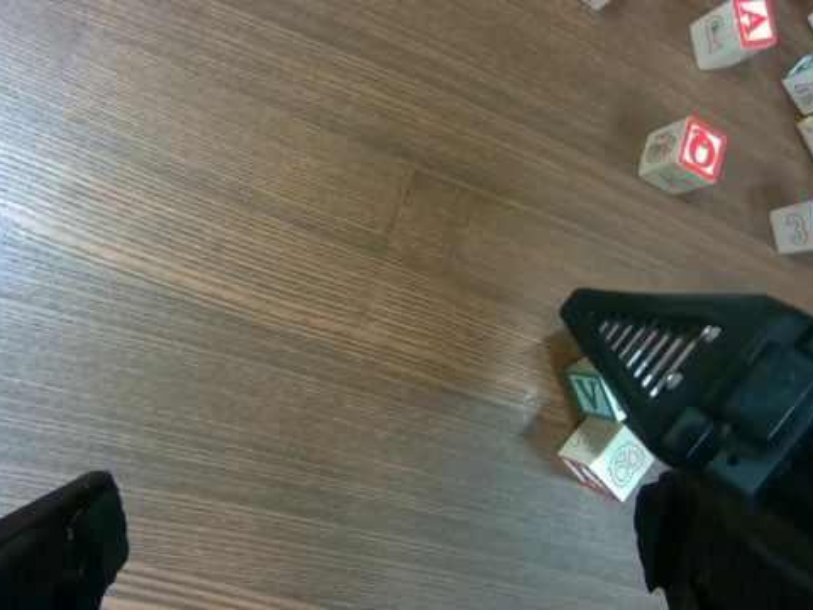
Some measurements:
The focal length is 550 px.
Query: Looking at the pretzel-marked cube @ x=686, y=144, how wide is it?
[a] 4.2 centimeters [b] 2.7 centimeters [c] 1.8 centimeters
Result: a
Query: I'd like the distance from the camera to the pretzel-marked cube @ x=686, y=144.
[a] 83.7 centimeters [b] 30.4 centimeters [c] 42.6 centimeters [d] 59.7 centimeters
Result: b
